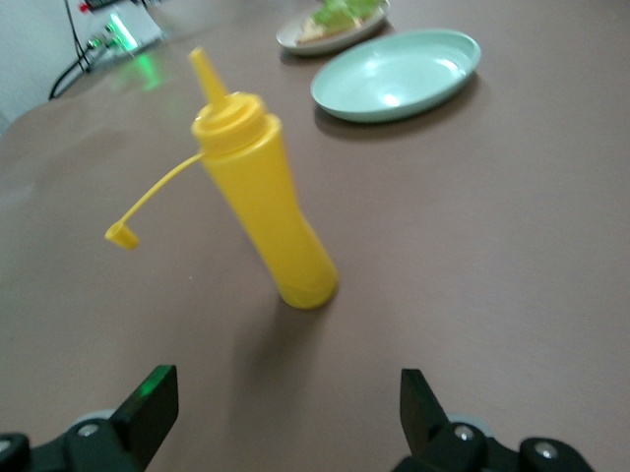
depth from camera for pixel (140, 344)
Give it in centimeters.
Approx. 30.3 cm.
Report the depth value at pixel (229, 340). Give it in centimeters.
Approx. 28.0 cm.
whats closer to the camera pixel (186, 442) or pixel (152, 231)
Pixel (186, 442).
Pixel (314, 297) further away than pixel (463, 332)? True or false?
True.
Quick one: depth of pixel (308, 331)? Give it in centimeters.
Approx. 26.6 cm.
